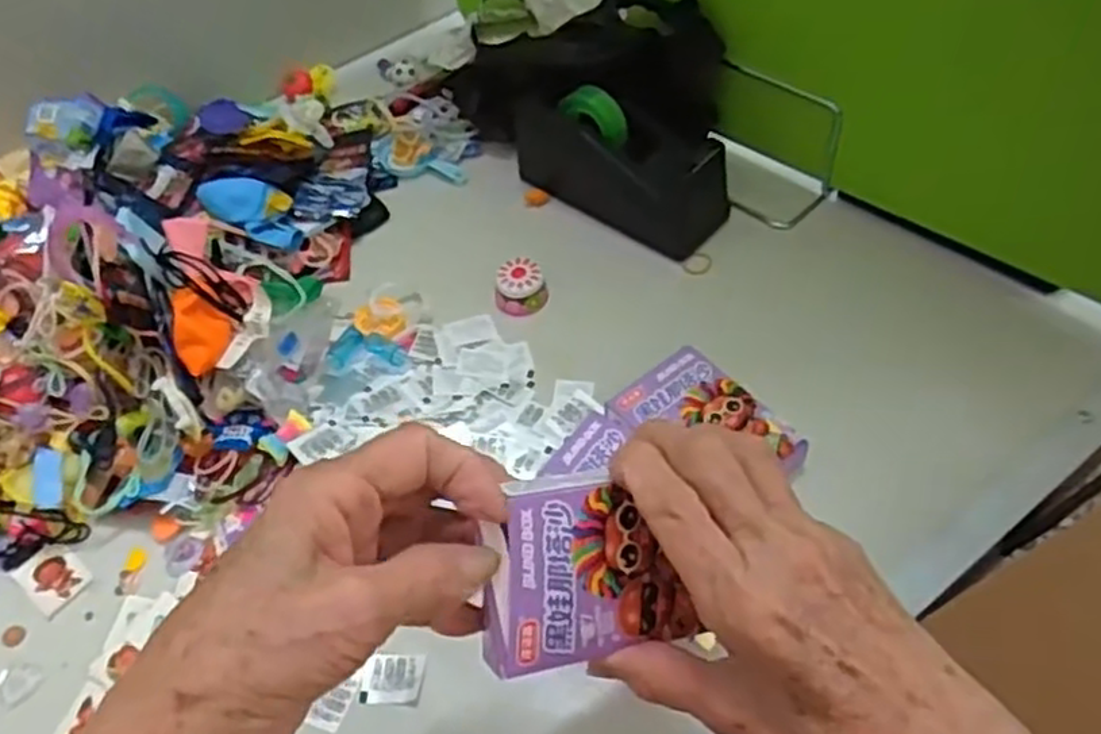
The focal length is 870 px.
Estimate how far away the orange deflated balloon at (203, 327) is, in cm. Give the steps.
Opposite edges: (194, 291), (195, 377)
Physical span ≈ 5.0 cm
Span in the image = √((195 − 194)² + (377 − 291)²) = 86 px
Distance from the camera = focal length × physical span / span in the image = 870 × 5.0 / 86 = 50.6 cm
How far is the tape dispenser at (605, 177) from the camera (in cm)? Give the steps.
Opposite edges: (517, 111), (729, 216)
Physical span ≈ 16.5 cm
Span in the image = √((729 − 517)² + (216 − 111)²) = 237 px
Distance from the camera = focal length × physical span / span in the image = 870 × 16.5 / 237 = 60.6 cm
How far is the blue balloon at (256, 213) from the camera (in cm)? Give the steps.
Opposite edges: (198, 186), (303, 242)
Physical span ≈ 8.3 cm
Span in the image = √((303 − 198)² + (242 − 186)²) = 119 px
Distance from the camera = focal length × physical span / span in the image = 870 × 8.3 / 119 = 60.7 cm
